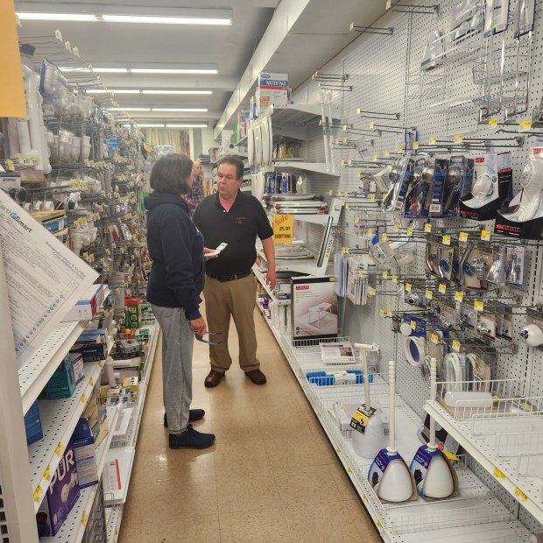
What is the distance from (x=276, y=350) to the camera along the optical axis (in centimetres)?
477

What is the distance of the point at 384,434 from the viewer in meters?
2.48

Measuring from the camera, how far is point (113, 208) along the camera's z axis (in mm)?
3973

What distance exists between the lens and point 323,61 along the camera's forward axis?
445 centimetres

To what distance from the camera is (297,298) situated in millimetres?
3973

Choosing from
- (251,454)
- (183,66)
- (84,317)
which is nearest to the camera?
(84,317)

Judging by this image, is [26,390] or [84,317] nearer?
[26,390]

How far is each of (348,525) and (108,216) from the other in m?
2.79

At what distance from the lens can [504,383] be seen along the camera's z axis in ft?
6.50

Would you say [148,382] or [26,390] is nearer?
[26,390]

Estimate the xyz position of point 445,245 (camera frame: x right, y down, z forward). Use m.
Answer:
(0.85, -0.13, 2.25)

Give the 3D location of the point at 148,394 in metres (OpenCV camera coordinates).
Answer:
(-1.02, 1.02, 3.80)

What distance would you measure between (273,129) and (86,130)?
259cm

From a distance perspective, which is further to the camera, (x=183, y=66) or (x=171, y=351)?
(x=183, y=66)

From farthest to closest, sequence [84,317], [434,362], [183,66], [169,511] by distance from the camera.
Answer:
[183,66]
[169,511]
[434,362]
[84,317]

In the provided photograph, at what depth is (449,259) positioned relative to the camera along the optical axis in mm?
2221

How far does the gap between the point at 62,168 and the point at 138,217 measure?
3293mm

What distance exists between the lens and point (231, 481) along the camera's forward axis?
2646 mm

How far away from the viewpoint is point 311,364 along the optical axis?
3680 mm

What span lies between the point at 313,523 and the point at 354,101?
121 inches

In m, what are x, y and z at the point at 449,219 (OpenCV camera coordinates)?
(0.93, -0.27, 2.39)

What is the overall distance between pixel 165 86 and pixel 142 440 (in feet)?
24.6

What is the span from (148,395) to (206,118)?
1088cm
